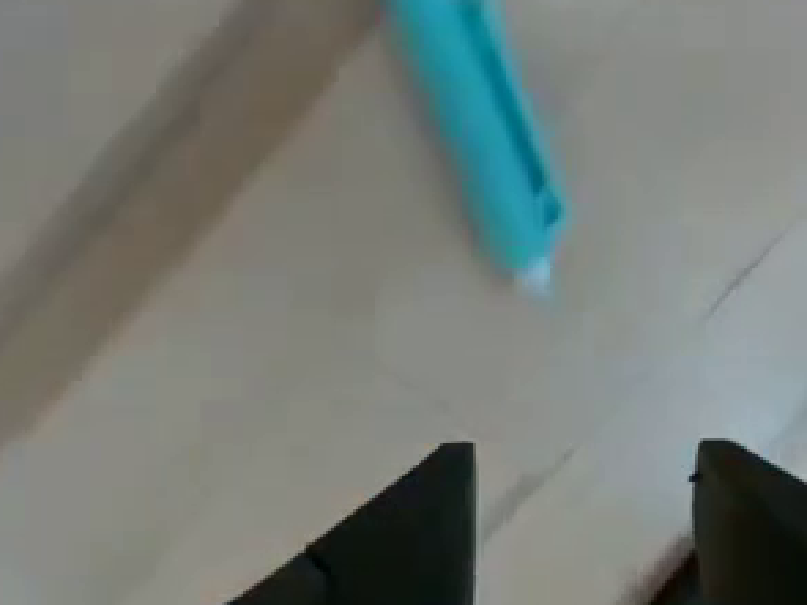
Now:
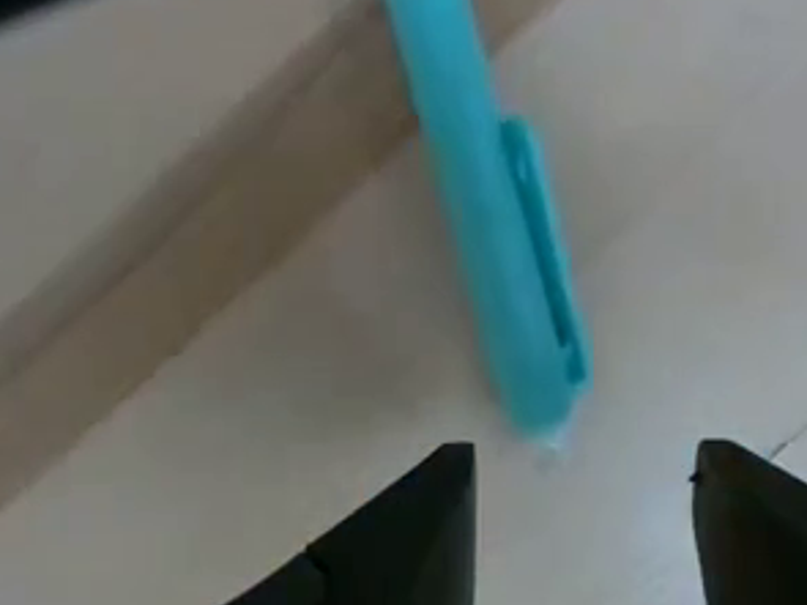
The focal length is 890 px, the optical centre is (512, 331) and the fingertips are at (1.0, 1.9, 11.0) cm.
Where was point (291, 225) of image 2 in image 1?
[292, 101]
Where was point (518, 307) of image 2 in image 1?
[493, 164]
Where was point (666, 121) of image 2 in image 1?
out of view
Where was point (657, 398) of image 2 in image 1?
[627, 231]
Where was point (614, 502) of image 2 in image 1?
[598, 332]
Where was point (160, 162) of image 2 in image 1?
[176, 55]
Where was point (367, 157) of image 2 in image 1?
[349, 35]
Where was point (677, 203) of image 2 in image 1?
[623, 58]
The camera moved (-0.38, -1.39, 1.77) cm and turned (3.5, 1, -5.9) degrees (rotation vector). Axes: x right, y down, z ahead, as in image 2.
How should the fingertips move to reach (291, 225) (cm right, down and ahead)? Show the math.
Same point in image 1: (292, 101)
Lens distortion: small
Corrected for the turn = (292, 101) rotated by (-3.5, -1, 5.9) degrees = (301, 135)
Disparity in y = 135 - 225 = -90 px
Pixels from centre = 135 - 331 = -196 px
Depth = (focal length × move down - pixels from centre × move ahead) / disparity = (890 × (-1.39) - (-196) × 1.77) / (-90) = (-1237.1 - (-346.92)) / (-90) = -890.18 / (-90) = 9.9 cm
Right of the camera = (x - centre x) × depth / focal length = (291 - 512) × 9.9 / 890 = -2.5 cm
Down from the camera = (y - centre y) × depth / focal length = (225 - 331) × 9.9 / 890 = -1.2 cm
From the fingertips = (right, down, depth) - fingertips = (-2.5, -1.2, 9.9) - (1.0, 1.9, 11.0) = (-3.5, -3.1, -1.1) cm
Between the fingers? no
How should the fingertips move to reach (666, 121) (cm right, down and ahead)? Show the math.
Same point in image 1: out of view, so can't triangulate
Depth by eye ≈ 11.1 cm
Right of the camera = (x - centre x) × depth / focal length = (666 - 512) × 11.1 / 890 = 1.9 cm
Down from the camera = (y - centre y) × depth / focal length = (121 - 331) × 11.1 / 890 = -2.6 cm
From the fingertips = (right, down, depth) - fingertips = (1.9, -2.6, 11.1) - (1.0, 1.9, 11.0) = (0.9, -4.5, 0.1) cm
Between the fingers? no
